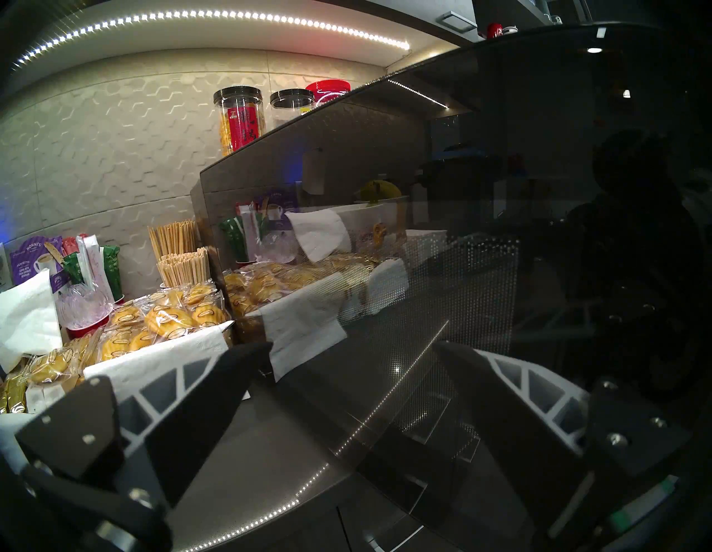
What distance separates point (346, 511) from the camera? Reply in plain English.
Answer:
The depth is 25.5 centimeters.
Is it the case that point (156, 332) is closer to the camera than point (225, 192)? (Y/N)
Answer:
N
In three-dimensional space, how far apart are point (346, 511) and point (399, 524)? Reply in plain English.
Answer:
15.3 centimeters
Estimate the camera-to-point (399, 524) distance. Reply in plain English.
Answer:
Maybe 33.6 centimeters.
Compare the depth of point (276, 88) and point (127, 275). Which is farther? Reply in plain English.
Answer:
Point (276, 88) is further.
